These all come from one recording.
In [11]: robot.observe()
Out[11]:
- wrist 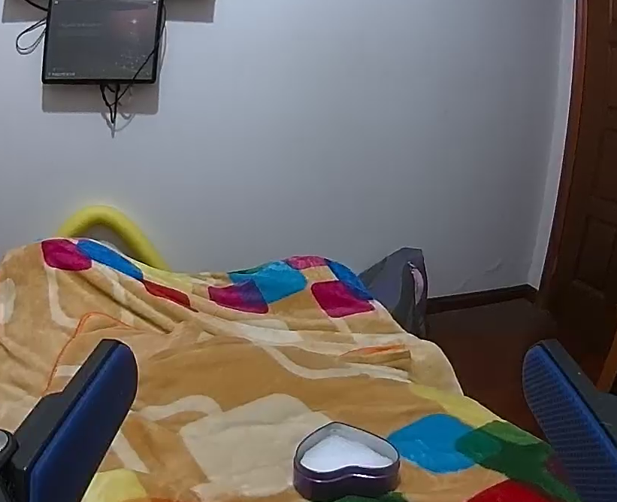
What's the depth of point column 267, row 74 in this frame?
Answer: 61.1 inches
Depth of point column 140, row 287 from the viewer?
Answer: 32.0 inches
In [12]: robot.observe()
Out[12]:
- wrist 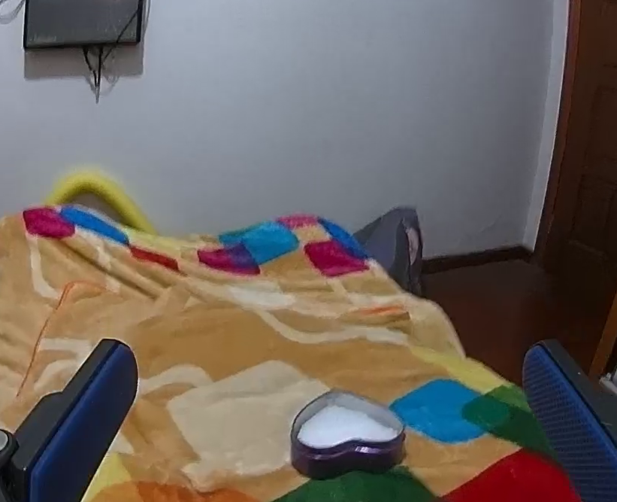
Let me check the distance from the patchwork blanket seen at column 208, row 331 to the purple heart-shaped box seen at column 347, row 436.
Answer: 8.7 inches
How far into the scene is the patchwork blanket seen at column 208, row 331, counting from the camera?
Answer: 21.3 inches
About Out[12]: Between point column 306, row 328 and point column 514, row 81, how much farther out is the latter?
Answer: 51.8 inches
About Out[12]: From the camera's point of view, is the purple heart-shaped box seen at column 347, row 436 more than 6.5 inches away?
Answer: Yes
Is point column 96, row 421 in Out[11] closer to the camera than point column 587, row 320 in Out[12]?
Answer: Yes
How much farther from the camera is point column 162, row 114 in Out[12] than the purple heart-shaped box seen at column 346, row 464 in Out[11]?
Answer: 40.7 inches
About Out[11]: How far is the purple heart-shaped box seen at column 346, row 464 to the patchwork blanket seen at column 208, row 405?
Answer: 7.1 inches
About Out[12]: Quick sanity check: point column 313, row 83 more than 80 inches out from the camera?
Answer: No
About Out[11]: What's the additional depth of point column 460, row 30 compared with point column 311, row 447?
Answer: 50.7 inches
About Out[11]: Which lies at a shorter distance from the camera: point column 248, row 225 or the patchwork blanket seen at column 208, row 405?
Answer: The patchwork blanket seen at column 208, row 405
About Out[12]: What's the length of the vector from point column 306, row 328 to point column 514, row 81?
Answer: 73.2 inches
